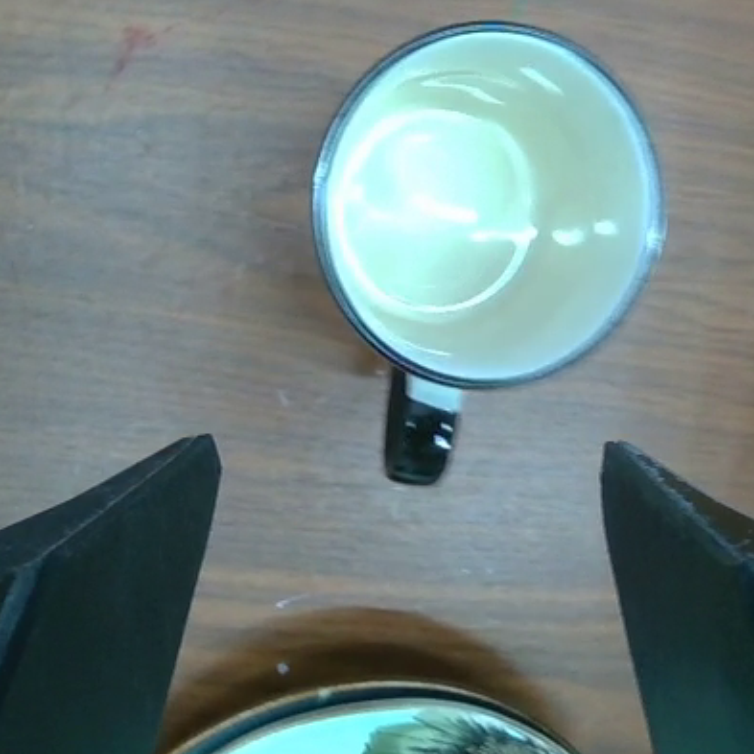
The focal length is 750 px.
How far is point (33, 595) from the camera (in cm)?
8.0
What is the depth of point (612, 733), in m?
0.31
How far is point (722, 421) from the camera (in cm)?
30.1
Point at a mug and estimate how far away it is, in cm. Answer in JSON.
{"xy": [488, 208], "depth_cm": 26.2}
